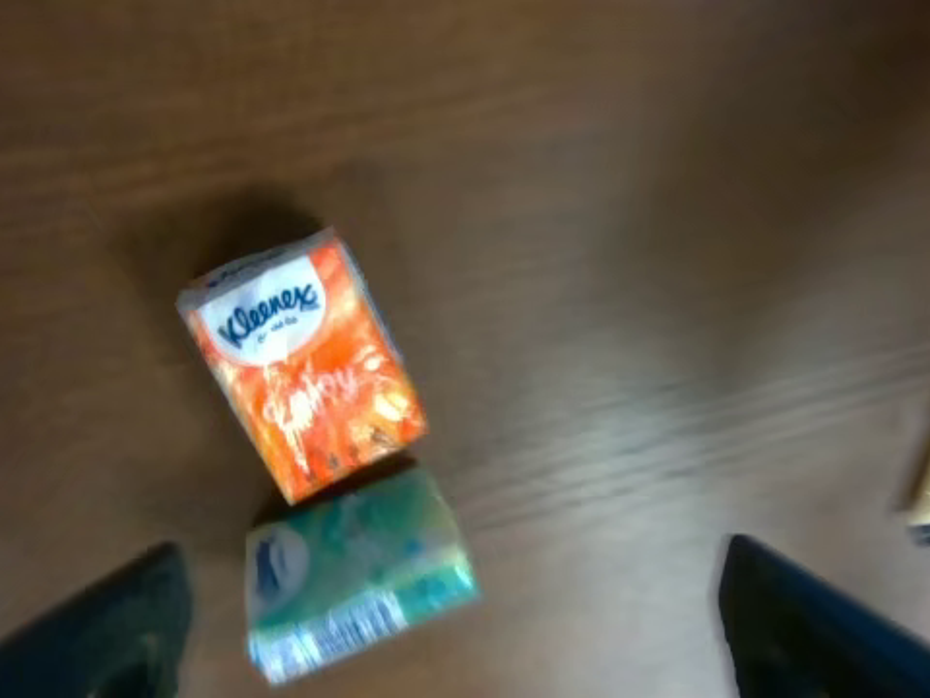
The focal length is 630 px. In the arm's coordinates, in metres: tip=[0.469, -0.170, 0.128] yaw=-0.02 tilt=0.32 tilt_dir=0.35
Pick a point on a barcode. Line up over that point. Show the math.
Barcode: pixel (326, 638)
Where the gripper would land: (349, 341)
Gap right in the picture ~ -0.015 m
Gap up in the picture ~ -0.090 m
Picture right, in the arm's axes = (cos(yaw), sin(yaw)) = (cos(-0.02), sin(-0.02)) = (1.000, -0.020)
Picture up, in the arm's axes = (-sin(yaw), cos(yaw)) = (0.020, 1.000)
Move = gap right * picture right + gap up * picture up = -0.015 * (1.000, -0.020) + (-0.090) * (0.020, 1.000) = (-0.017, -0.090) m
New position = tip + move = (0.469, -0.170) + (-0.017, -0.090) = (0.452, -0.260) m
Distance to move = sqrt((-0.017)**2 + (-0.090)**2) = 0.092 m
Lined up before the move (within 0.02 m)? 0.092 >= 0.02, so no
